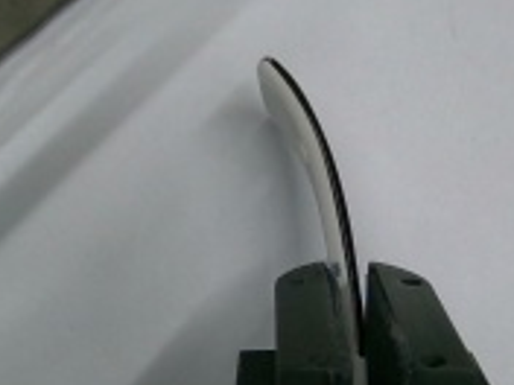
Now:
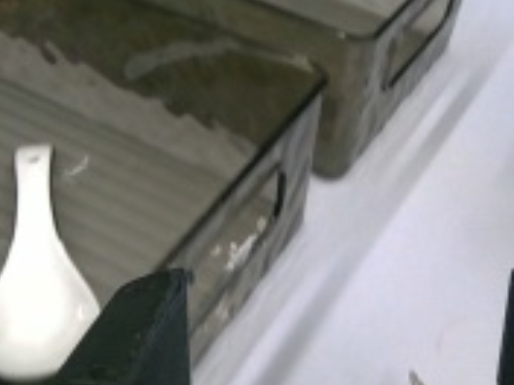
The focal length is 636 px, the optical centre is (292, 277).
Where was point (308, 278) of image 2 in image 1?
out of view
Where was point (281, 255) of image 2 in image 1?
out of view
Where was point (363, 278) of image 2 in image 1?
out of view
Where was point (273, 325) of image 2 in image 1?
out of view
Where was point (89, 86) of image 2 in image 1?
out of view
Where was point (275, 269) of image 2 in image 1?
out of view
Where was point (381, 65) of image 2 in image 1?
out of view
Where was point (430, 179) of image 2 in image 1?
out of view
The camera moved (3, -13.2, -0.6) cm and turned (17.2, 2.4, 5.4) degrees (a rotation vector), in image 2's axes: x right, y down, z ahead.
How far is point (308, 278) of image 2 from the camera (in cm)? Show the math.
Match in image 1: out of view, so can't triangulate
Estimated depth ≈ 26.8 cm
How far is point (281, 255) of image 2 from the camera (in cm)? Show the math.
Match in image 1: out of view, so can't triangulate
Estimated depth ≈ 27.5 cm
